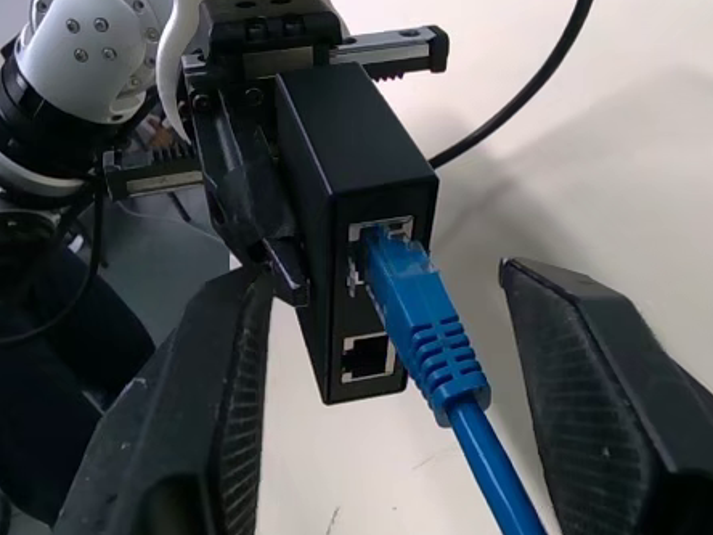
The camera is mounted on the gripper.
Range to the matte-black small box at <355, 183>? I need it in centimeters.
11.1
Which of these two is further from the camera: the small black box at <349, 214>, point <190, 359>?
small black box at <349, 214>
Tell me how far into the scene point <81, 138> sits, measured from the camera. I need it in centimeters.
26.7
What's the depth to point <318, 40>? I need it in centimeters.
15.9
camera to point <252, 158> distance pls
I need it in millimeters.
138
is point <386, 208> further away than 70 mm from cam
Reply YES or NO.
YES
